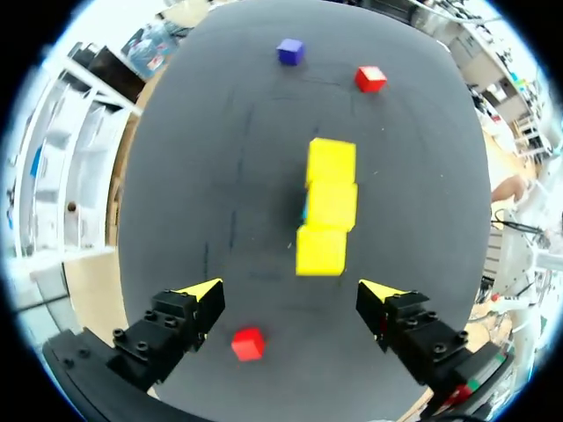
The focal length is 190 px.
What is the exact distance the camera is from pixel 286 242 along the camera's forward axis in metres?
0.206

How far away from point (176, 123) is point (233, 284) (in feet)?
0.790

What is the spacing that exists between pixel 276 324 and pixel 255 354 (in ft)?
0.162

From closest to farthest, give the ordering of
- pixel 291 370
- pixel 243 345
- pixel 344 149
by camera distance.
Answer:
pixel 344 149, pixel 243 345, pixel 291 370

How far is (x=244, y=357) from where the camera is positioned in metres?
0.174

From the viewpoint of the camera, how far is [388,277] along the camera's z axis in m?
0.203

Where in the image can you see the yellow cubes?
(331,206)

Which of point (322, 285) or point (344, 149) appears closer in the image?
point (344, 149)

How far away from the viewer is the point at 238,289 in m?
0.206

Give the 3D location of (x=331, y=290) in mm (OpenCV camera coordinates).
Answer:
(49, 90, 204)

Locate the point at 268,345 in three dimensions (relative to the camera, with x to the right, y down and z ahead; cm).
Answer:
(-2.8, 17.5, 20.4)

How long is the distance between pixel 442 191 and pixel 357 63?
240 mm

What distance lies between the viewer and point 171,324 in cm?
5.2

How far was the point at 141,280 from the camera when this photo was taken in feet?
0.678

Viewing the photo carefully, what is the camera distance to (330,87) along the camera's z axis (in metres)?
0.209

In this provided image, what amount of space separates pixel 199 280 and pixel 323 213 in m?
0.184

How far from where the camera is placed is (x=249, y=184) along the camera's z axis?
8.19 inches
